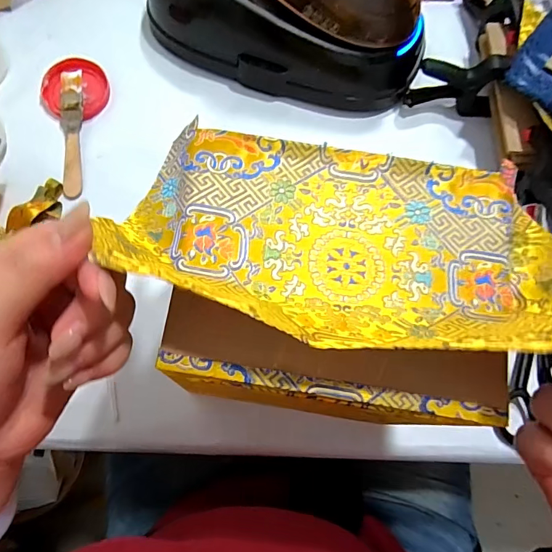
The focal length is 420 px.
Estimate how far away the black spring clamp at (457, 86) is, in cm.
43.9
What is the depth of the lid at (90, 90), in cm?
45.5
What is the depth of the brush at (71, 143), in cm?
44.0
